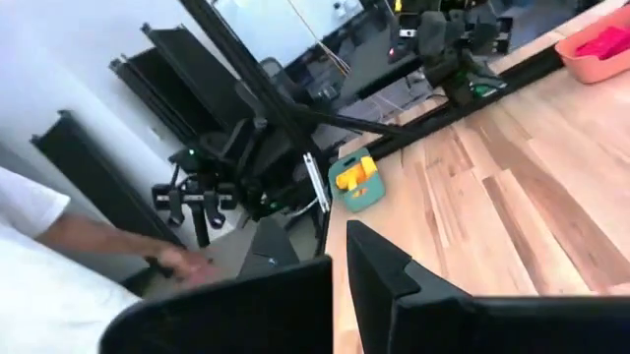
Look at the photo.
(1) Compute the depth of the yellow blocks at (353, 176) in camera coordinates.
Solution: ~2.3 ft.
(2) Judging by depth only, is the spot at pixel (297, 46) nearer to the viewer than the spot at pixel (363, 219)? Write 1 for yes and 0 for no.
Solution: 0
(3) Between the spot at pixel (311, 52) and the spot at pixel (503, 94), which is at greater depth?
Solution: The spot at pixel (311, 52).
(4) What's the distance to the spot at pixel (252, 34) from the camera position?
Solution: ~10.6 ft.
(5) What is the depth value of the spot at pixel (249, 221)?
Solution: ~10.5 ft.
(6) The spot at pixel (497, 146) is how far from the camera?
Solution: ~1.8 ft.
